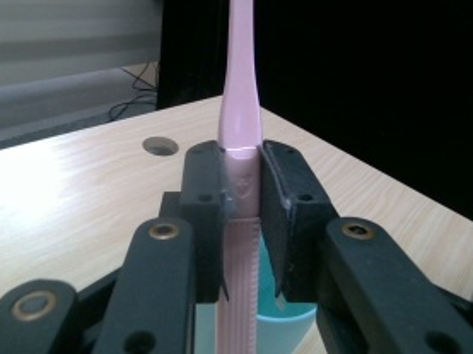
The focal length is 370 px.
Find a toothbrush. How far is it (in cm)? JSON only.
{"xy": [238, 127], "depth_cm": 10.2}
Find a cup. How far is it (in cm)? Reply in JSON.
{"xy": [274, 330], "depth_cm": 19.7}
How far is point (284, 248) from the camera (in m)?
0.078
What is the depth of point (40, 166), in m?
0.420
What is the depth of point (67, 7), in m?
1.421
